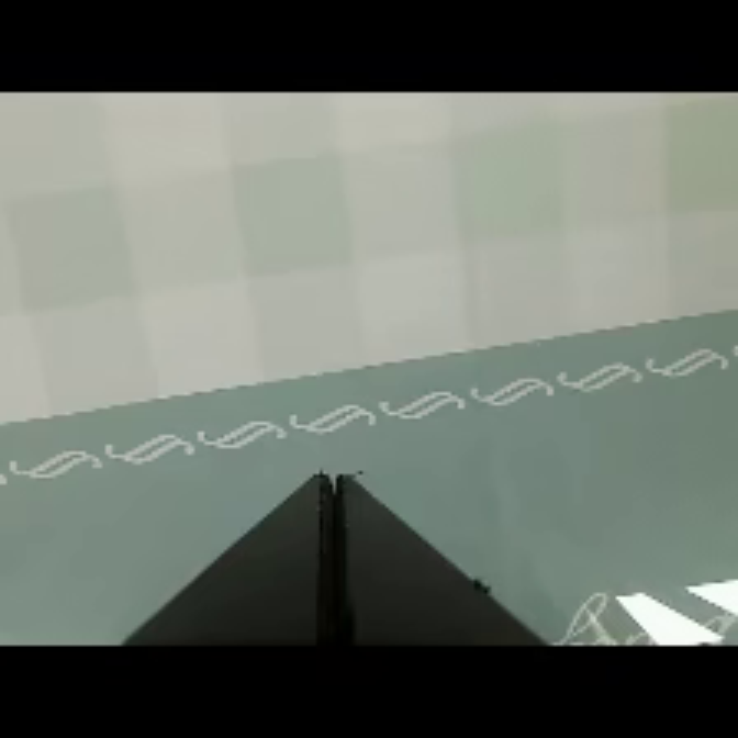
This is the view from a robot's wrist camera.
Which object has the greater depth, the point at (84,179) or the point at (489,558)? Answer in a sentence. Between the point at (84,179) and the point at (489,558), the greater distance from the camera belongs to the point at (489,558).
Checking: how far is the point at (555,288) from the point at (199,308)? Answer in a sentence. The actual distance between the point at (555,288) and the point at (199,308) is close to 5.2 inches.
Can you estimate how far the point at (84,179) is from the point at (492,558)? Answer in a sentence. The point at (492,558) and the point at (84,179) are 8.3 inches apart.
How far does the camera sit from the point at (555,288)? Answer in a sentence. The image puts the point at (555,288) at a depth of 11.7 inches.
